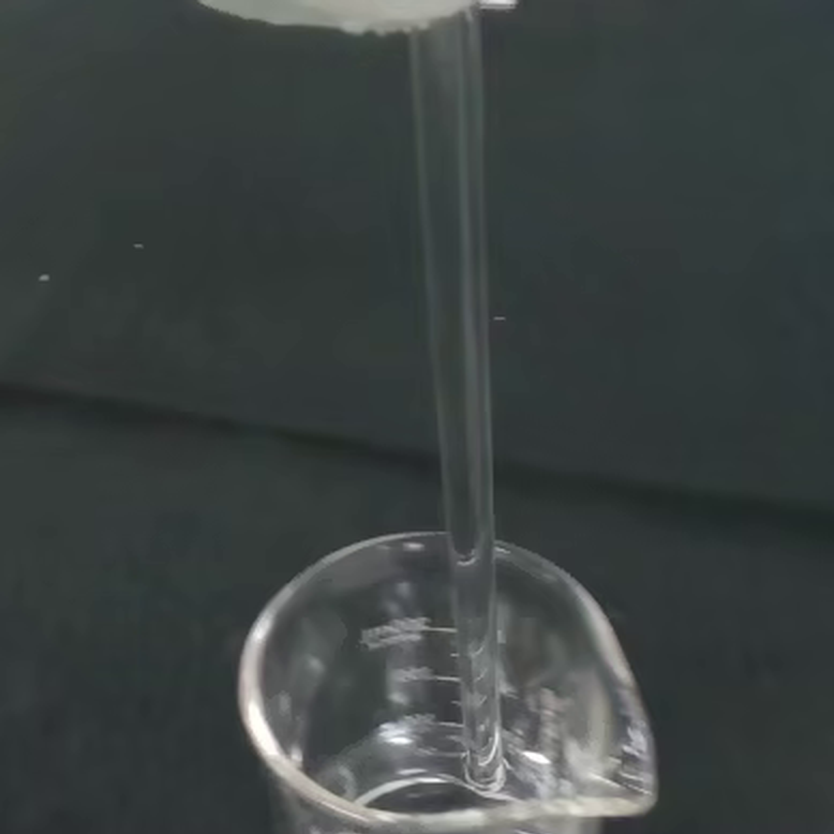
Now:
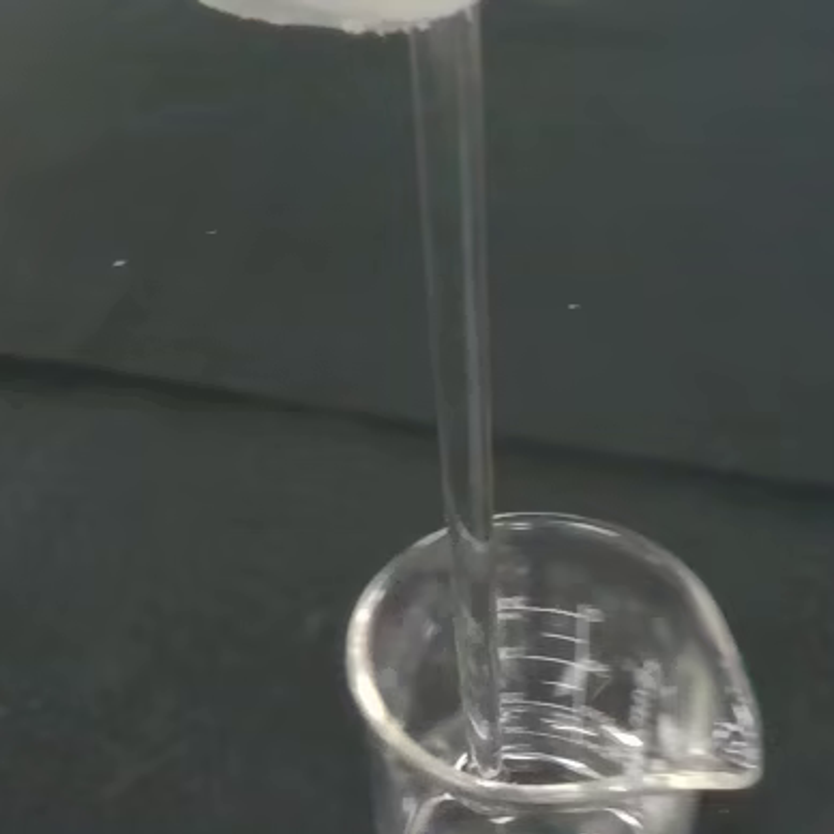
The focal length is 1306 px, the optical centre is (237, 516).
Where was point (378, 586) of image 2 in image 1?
[272, 612]
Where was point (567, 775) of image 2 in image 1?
[476, 798]
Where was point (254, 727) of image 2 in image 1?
[169, 753]
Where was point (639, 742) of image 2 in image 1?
[549, 763]
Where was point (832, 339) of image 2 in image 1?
[753, 347]
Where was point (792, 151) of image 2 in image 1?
[714, 158]
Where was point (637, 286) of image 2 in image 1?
[560, 296]
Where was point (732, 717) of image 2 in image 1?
[628, 740]
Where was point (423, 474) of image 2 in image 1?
[344, 490]
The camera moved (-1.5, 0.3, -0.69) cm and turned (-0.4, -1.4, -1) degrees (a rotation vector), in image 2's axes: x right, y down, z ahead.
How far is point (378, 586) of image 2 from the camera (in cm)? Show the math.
Match in image 1: (272, 612)
Lens distortion: small
Corrected for the turn = (272, 612) rotated by (0.4, 1.4, 1) degrees = (302, 604)
Disparity in x = 302 - 378 = -76 px
Pixels from centre = 302 - 237 = 65 px
Depth = (focal length * move right - pixels from centre * move ahead) / disparity = (1306 * (-1.5) - 65 * (-0.69)) / (-76) = (-1959 - (-44.85)) / (-76) = -1914.15 / (-76) = 25.2 cm
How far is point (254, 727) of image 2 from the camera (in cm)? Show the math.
Match in image 1: (169, 753)
Lens distortion: small
Corrected for the turn = (169, 753) rotated by (0.4, 1.4, 1) degrees = (197, 742)
Disparity in x = 197 - 254 = -57 px
Pixels from centre = 197 - 237 = -40 px
Depth = (focal length * move right - pixels from centre * move ahead) / disparity = (1306 * (-1.5) - (-40) * (-0.69)) / (-57) = (-1959 - 27.6) / (-57) = -1986.6 / (-57) = 34.9 cm
